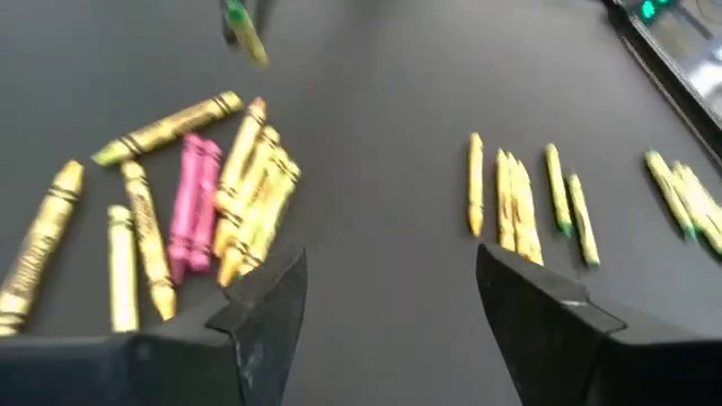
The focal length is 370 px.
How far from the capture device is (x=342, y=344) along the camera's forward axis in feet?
0.617

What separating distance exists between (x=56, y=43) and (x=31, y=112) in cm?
6.2

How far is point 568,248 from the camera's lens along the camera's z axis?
27.1cm

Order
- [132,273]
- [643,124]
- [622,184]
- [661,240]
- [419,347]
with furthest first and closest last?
[643,124] → [622,184] → [661,240] → [419,347] → [132,273]

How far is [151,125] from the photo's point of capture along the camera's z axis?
0.742 ft

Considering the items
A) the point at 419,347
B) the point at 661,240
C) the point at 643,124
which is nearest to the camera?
the point at 419,347

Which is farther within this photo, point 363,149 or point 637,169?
point 637,169

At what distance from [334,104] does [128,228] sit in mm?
165

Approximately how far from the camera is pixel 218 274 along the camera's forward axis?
7.43 inches

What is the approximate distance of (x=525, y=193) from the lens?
28.0cm

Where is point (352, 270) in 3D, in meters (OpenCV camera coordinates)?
(-0.004, 0.041, 0.213)

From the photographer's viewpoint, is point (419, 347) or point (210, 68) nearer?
point (419, 347)

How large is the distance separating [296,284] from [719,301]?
0.361 m

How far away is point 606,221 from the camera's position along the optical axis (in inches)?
11.82

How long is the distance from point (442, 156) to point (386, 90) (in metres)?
0.076

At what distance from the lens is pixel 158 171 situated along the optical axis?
0.211 m

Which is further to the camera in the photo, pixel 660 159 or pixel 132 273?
pixel 660 159

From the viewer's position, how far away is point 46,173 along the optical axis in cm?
19.2

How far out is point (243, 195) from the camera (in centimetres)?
21.0

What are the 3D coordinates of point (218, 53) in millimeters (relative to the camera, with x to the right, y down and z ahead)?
(-108, -112, 277)

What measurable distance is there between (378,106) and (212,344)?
264 mm

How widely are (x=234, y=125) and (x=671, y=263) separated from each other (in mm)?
356

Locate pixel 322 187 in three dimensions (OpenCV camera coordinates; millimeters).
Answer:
(-24, -8, 238)
